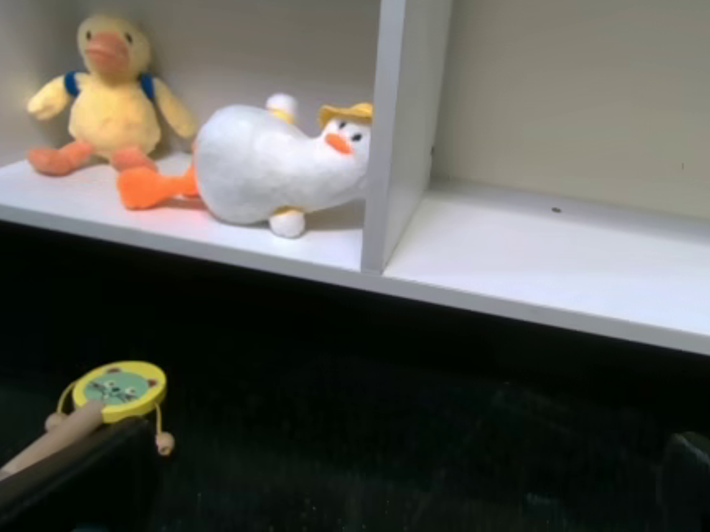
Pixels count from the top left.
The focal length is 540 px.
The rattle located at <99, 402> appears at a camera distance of 12 inches.
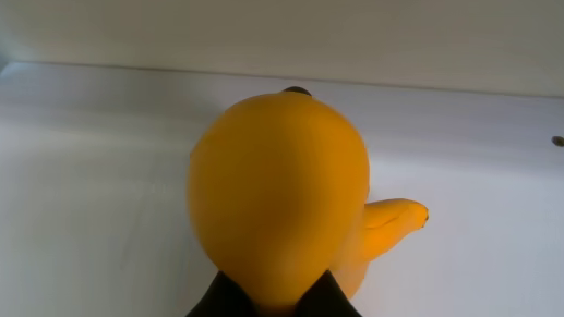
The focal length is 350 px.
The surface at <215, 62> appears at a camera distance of 10 inches.
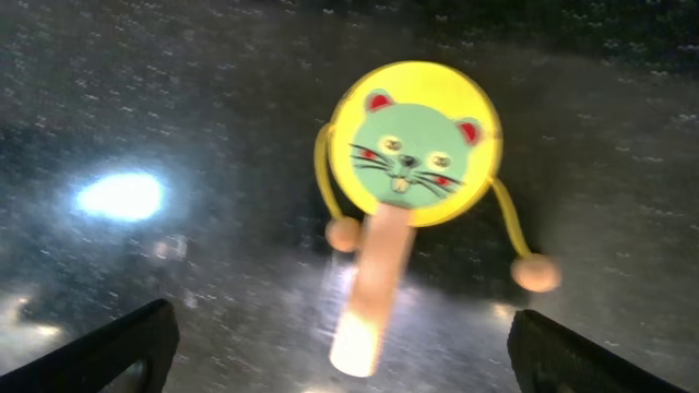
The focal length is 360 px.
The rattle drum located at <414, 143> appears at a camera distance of 4 inches.
